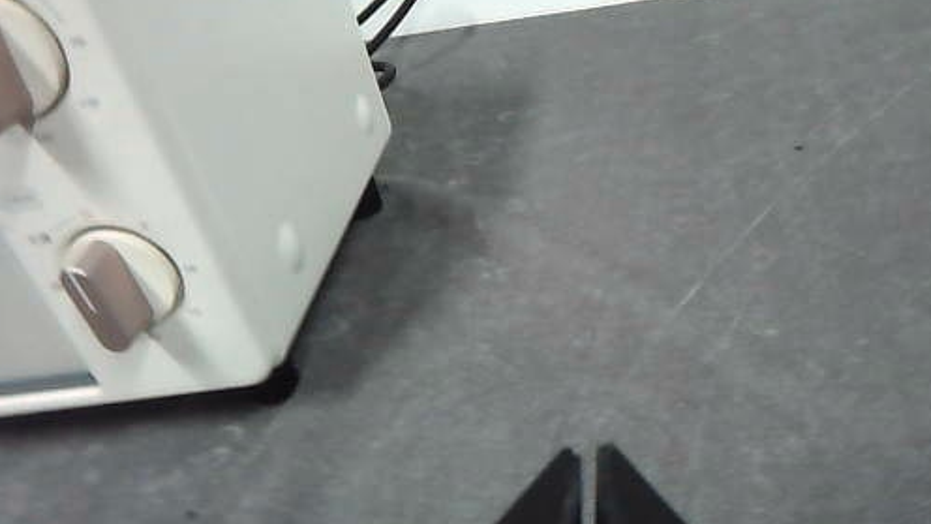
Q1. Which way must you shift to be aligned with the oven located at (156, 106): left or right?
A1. For the oven located at (156, 106), it's left.

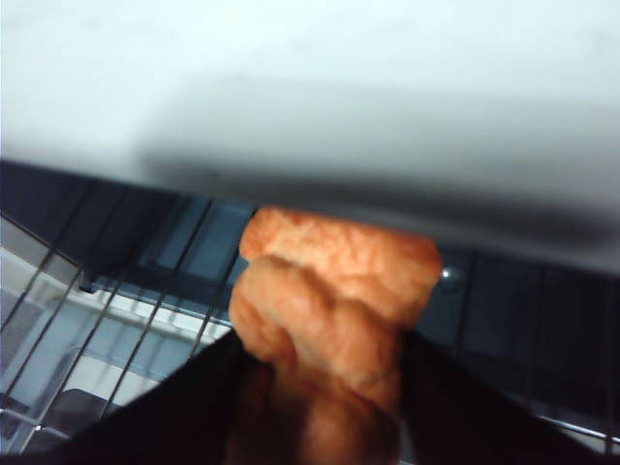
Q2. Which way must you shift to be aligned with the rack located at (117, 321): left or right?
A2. For the rack located at (117, 321), it's left.

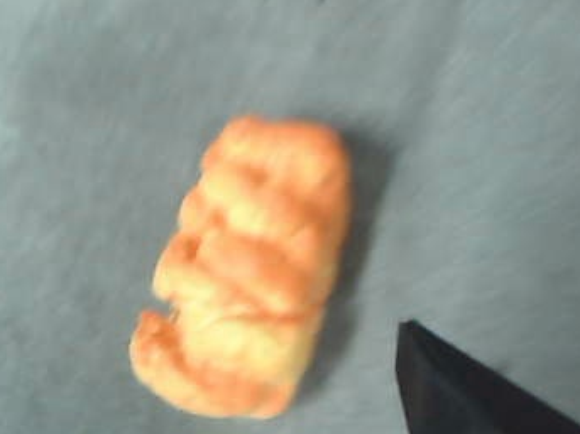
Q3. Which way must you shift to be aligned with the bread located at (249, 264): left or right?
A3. For the bread located at (249, 264), it's right.

